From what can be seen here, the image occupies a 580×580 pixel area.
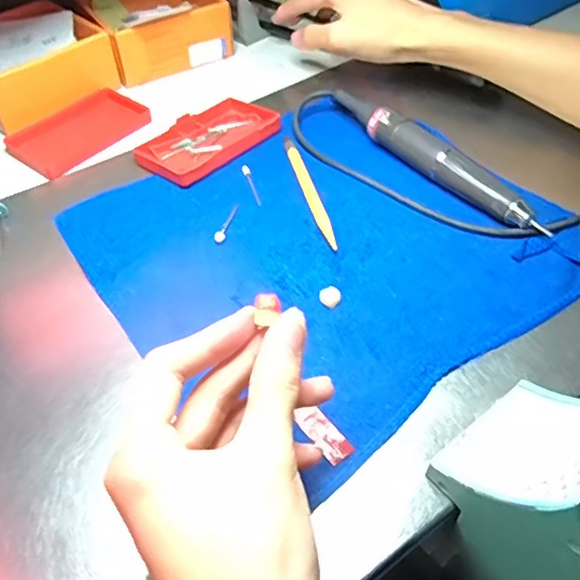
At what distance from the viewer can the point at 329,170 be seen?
44.1 cm

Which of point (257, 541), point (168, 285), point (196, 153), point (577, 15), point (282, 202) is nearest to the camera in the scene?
point (257, 541)

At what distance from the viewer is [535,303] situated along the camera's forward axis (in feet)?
1.16

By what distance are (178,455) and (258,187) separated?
0.840 ft

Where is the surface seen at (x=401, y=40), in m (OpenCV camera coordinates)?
(0.092, -0.207, 0.478)

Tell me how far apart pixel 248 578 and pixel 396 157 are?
1.132 feet

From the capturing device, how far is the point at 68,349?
357mm

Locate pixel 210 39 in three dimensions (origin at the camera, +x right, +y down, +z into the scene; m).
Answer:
(-0.077, -0.245, 0.565)

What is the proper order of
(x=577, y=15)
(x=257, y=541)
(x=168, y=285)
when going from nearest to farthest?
(x=257, y=541)
(x=168, y=285)
(x=577, y=15)

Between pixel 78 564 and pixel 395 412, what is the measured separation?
0.17m

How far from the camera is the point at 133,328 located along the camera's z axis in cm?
34.7

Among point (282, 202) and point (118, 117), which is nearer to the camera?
point (282, 202)

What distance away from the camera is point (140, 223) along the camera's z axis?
0.41 metres

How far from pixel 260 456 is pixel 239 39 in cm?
51.2

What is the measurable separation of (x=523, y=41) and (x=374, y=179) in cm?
14.9

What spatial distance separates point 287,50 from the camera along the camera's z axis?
589 millimetres

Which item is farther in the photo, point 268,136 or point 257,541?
point 268,136

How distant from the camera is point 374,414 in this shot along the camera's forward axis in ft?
1.00

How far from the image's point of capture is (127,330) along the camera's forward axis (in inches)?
13.65

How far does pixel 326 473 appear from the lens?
0.28 metres

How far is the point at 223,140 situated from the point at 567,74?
10.40 inches

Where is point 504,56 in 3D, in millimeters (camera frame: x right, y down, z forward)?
(163, -178, 439)

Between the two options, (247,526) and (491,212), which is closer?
(247,526)
